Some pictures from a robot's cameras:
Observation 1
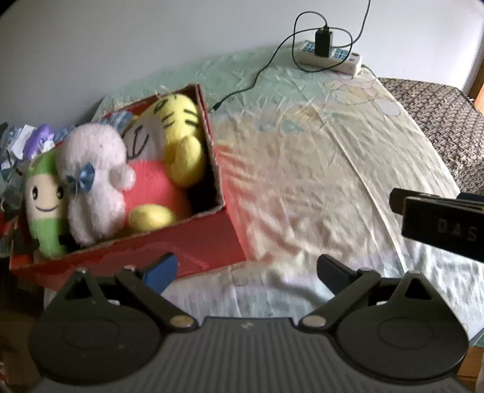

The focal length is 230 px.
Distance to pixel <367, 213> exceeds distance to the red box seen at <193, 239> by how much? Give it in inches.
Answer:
3.8
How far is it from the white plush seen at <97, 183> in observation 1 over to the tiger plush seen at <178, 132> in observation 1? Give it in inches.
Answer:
3.4
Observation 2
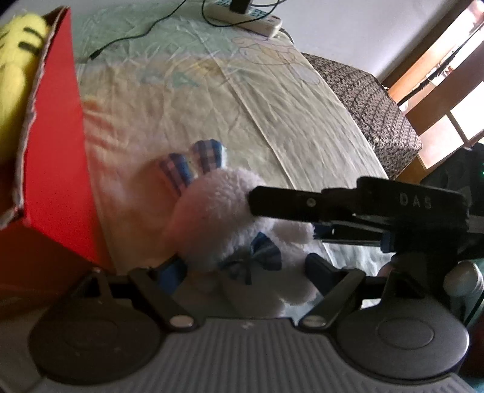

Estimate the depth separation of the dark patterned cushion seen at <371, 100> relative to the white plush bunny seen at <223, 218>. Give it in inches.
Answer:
23.3
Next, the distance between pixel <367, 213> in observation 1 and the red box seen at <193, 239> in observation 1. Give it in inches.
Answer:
8.7
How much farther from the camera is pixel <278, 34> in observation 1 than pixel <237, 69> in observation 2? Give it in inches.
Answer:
8.2
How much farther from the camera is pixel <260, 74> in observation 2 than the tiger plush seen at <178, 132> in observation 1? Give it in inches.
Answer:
4.5
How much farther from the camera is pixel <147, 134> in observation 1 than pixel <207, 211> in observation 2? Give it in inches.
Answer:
2.7
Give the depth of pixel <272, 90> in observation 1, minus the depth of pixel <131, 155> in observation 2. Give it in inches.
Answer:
9.3
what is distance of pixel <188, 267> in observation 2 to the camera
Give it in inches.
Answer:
5.0
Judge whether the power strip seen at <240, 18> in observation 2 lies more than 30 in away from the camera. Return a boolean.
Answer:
False
